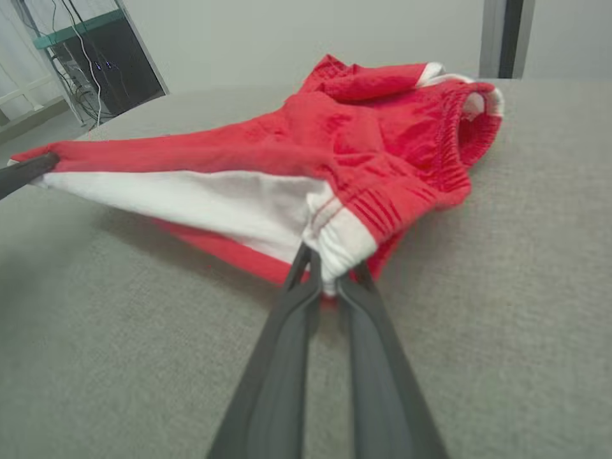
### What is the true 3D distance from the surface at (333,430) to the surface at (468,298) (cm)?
8.0 cm

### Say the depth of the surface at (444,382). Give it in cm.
11.8 cm

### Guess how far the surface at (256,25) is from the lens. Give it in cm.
76.5 cm

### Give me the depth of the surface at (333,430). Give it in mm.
120 mm

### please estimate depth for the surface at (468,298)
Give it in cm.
13.6 cm

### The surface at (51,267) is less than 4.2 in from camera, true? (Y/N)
N

